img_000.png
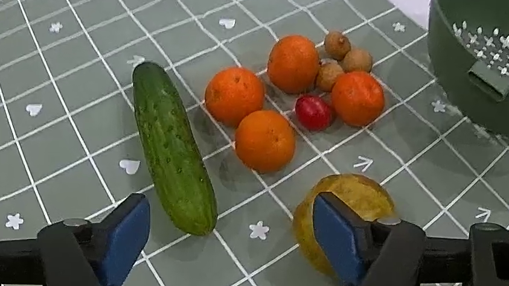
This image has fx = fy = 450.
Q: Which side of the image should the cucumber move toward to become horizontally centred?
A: right
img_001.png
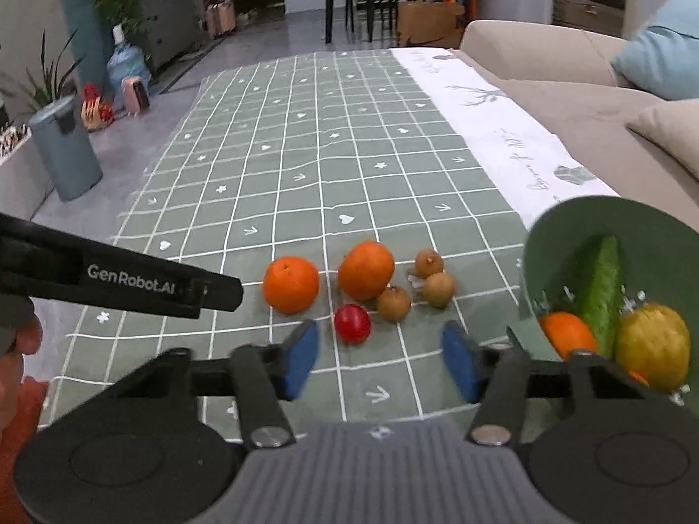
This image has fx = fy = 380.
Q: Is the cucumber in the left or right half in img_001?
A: right
